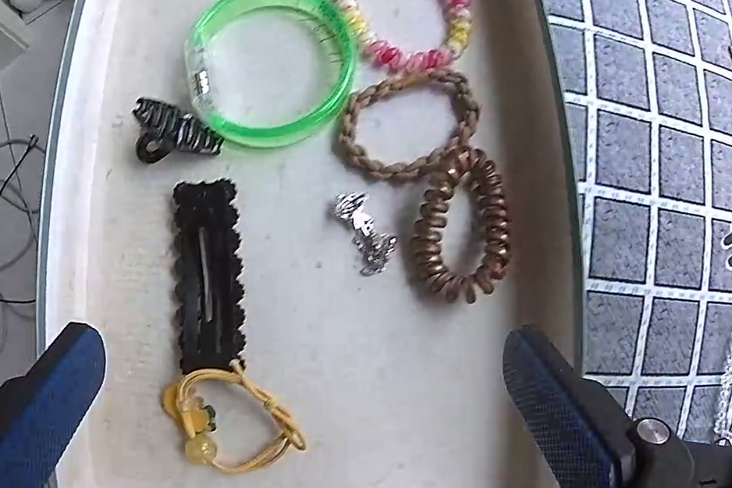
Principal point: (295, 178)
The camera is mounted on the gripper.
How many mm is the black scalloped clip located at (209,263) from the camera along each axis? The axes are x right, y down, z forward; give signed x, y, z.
-39, 31, 196
